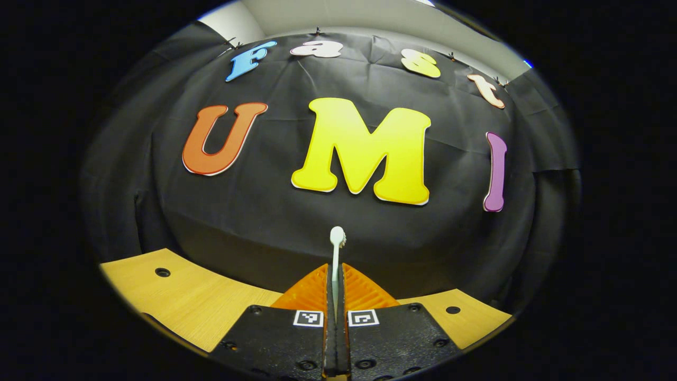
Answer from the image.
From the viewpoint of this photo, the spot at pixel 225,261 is 0.334 metres away.
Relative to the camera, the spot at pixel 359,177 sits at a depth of 0.369 metres.
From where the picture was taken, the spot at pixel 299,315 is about 0.061 metres away.
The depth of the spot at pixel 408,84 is 0.412 metres.
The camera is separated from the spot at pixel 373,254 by 0.350 metres.
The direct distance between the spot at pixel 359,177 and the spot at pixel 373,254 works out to 0.199 metres.
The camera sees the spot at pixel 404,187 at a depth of 0.367 metres.
